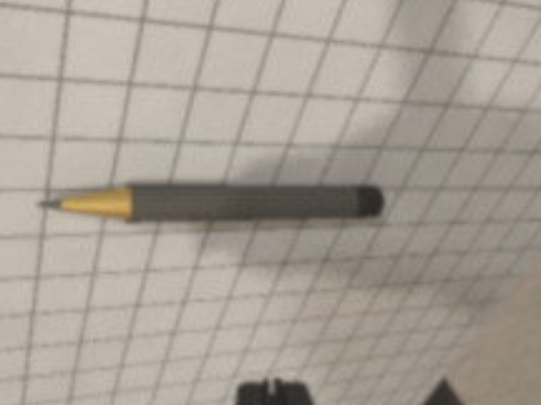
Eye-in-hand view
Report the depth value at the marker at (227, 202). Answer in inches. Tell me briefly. Relative to the camera, the marker at (227, 202) sits at a depth of 7.3 inches.
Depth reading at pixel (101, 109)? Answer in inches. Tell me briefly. Pixel (101, 109) sits 6.2 inches from the camera.
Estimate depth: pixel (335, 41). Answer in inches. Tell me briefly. From the viewpoint of this photo, pixel (335, 41) is 6.8 inches away.
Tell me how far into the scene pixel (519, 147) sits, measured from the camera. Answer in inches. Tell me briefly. The range from the camera to pixel (519, 147) is 9.4 inches.
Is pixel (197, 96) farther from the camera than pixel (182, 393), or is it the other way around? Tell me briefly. Ranking pixel (197, 96) and pixel (182, 393) by depth, the farther comes out as pixel (182, 393).
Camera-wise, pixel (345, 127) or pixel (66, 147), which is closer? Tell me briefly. Of the two, pixel (345, 127) and pixel (66, 147), the one nearest the camera is pixel (66, 147).
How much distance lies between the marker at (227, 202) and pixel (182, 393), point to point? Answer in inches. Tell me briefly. A straight line from the marker at (227, 202) to pixel (182, 393) would be 4.7 inches long.
